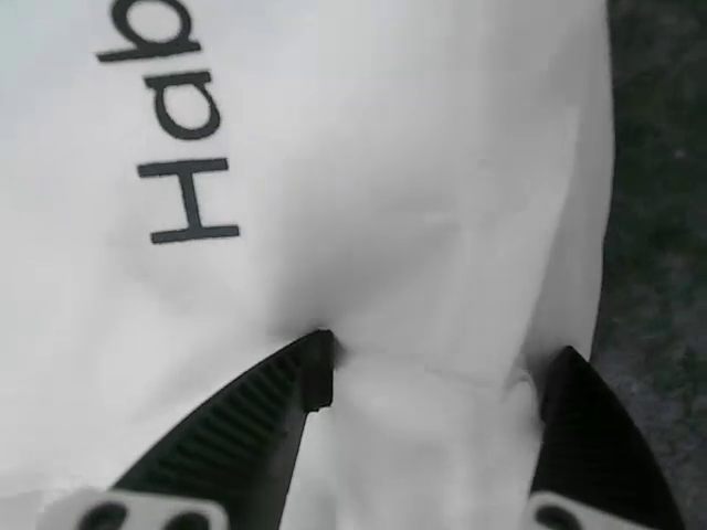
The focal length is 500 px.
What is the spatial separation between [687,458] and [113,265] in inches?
6.44

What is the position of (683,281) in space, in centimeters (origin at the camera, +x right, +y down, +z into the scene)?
(7.4, 0.4, 11.6)

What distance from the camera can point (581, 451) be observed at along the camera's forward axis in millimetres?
106

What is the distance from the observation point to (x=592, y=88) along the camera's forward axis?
10.8 cm

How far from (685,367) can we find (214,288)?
124mm

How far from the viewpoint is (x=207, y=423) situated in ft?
0.353

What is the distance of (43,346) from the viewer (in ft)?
0.471

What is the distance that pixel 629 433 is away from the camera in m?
0.109

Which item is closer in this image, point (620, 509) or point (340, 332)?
point (620, 509)

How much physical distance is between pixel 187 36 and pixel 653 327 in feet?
0.429

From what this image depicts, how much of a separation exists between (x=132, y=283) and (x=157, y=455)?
0.062 metres

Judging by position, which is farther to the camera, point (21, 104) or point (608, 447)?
point (21, 104)

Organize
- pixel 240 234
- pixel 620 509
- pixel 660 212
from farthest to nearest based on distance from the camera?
1. pixel 240 234
2. pixel 660 212
3. pixel 620 509

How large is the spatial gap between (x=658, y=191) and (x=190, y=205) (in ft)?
0.382

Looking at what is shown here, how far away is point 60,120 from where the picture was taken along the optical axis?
0.131m

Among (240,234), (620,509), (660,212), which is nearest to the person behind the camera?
(620,509)

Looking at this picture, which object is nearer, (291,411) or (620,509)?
(620,509)

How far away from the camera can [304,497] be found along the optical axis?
155 millimetres

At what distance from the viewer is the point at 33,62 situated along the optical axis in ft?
0.413

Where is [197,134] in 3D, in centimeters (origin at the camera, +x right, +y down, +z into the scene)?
(-4.4, -3.5, 13.2)

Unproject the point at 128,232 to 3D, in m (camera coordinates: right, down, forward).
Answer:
(-0.066, -0.009, 0.140)

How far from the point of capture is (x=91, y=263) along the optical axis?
0.466ft
